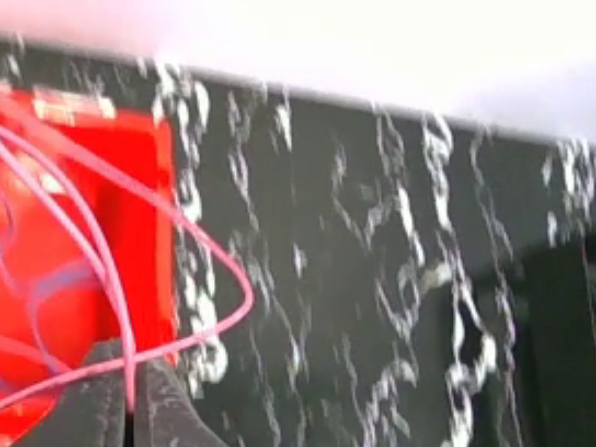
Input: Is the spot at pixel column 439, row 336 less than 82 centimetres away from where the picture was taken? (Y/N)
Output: Y
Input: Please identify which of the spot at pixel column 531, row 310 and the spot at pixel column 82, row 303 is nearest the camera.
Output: The spot at pixel column 82, row 303
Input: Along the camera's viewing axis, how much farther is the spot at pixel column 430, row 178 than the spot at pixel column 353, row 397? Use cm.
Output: Roughly 9.9 centimetres
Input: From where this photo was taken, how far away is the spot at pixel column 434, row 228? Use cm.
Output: Roughly 65.9 centimetres
